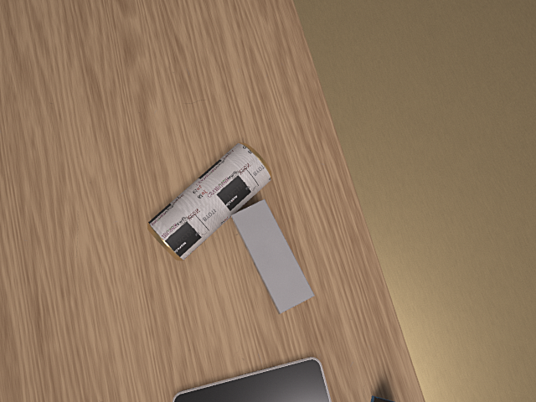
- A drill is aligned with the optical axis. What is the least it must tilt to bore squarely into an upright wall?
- 75 degrees
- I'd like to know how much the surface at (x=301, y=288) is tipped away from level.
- 0 degrees
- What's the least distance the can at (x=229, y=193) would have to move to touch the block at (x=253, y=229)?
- 0.005 meters
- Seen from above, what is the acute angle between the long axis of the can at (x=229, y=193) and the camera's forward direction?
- 46 degrees
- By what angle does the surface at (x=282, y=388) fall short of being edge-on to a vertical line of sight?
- 90 degrees
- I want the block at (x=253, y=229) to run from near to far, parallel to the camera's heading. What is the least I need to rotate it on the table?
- 27 degrees
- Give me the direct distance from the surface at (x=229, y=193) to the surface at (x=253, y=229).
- 0.045 meters
